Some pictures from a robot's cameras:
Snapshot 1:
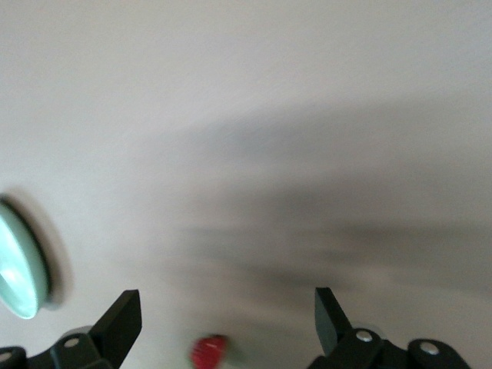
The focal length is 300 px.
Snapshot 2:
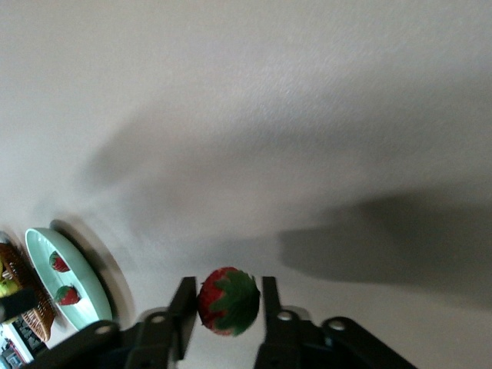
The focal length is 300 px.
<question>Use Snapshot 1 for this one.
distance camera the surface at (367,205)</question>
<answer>0.172 m</answer>
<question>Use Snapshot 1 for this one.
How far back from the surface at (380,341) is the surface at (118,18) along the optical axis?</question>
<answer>0.126 m</answer>
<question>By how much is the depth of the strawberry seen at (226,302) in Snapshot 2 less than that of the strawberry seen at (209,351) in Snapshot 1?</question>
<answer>0.123 m</answer>
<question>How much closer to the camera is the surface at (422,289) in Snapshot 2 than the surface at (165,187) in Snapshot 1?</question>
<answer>0.116 m</answer>
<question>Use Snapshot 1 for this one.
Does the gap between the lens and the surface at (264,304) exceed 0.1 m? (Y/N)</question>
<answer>Y</answer>
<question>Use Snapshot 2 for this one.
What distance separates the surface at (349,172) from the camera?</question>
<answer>0.138 m</answer>
